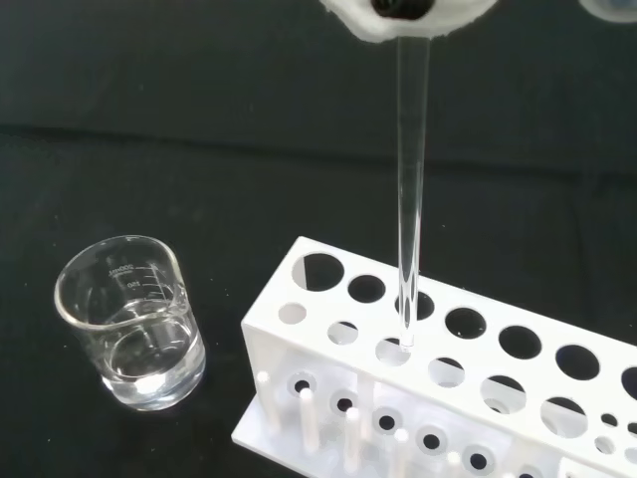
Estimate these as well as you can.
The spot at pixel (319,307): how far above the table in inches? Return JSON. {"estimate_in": 3.5}
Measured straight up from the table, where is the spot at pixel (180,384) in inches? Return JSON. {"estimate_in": 0.7}
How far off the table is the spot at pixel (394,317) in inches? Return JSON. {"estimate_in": 3.5}
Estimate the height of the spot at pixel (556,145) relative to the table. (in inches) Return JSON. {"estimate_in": 0.0}
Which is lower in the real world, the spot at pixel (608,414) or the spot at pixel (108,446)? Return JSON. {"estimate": "spot at pixel (108,446)"}
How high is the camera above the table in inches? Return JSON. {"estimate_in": 14.4}
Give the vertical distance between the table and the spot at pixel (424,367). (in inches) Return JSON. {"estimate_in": 3.6}
